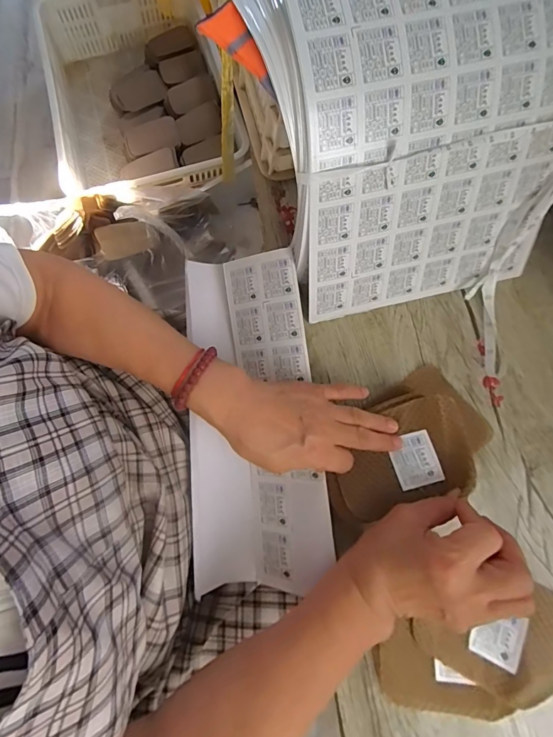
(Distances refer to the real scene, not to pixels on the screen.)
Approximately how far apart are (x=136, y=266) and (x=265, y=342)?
0.374 meters

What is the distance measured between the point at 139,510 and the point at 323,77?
1.271 ft

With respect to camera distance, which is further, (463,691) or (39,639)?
(463,691)

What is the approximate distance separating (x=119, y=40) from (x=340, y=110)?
129.3cm

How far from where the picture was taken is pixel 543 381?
0.493 m

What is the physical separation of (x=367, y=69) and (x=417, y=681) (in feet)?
1.715

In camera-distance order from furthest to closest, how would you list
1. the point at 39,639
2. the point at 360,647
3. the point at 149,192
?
the point at 149,192, the point at 360,647, the point at 39,639

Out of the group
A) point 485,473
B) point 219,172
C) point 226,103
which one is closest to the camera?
point 485,473

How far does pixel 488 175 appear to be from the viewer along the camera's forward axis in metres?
0.378

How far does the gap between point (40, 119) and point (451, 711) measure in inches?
57.99

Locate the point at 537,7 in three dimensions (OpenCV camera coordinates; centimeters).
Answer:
(21.4, -29.9, 30.6)

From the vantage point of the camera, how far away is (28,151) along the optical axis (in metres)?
0.999

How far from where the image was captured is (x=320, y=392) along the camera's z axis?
38.9 centimetres

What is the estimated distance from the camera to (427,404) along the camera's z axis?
0.421 meters

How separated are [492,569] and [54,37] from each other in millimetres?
1605

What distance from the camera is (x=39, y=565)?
0.205m

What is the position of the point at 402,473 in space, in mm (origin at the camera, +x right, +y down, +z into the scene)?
(111, 87, 422)

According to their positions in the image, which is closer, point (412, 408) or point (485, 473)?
point (412, 408)

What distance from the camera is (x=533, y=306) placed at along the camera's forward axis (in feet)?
1.641

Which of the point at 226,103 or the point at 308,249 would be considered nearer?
the point at 308,249

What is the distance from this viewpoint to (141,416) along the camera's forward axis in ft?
1.282

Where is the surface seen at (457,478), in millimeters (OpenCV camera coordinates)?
(155, 88, 415)

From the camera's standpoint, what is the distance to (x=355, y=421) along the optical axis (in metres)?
0.390
